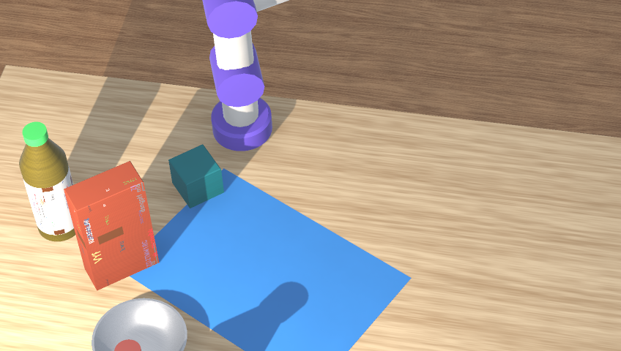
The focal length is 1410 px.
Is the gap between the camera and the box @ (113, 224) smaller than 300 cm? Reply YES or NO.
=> YES
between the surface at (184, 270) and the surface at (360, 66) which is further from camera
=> the surface at (360, 66)
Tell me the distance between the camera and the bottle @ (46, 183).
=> approx. 178 cm
